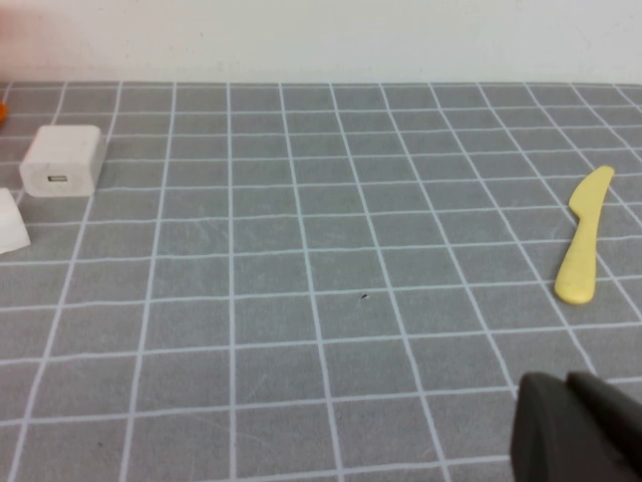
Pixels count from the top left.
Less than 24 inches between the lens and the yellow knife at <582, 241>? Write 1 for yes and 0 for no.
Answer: 1
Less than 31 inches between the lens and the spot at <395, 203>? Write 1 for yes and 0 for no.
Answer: 1
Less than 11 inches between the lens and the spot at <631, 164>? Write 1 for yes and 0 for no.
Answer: 0
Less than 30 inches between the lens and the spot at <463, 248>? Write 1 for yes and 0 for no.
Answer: 1
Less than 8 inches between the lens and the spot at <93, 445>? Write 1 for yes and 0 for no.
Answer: 0
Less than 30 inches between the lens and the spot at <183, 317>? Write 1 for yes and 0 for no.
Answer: 1
